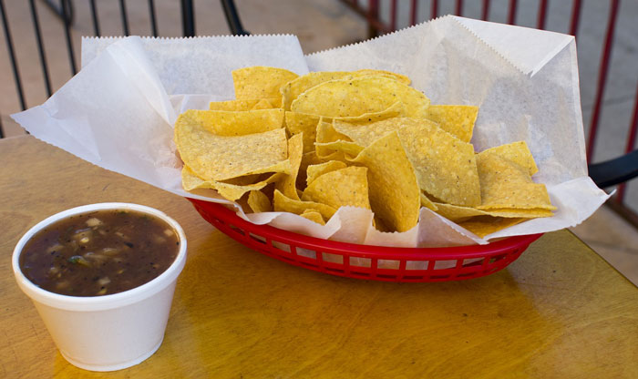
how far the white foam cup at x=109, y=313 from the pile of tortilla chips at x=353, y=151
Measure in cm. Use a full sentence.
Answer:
Going straight from the white foam cup at x=109, y=313 to the pile of tortilla chips at x=353, y=151 covers 20 cm.
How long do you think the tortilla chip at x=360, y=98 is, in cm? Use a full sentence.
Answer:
The actual length of the tortilla chip at x=360, y=98 is close to 9 cm.
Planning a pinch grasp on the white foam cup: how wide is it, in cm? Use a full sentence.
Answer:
The real-world width of the white foam cup is close to 9 cm.
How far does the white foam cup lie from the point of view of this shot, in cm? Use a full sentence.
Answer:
The distance from the camera to the white foam cup is 54 cm.
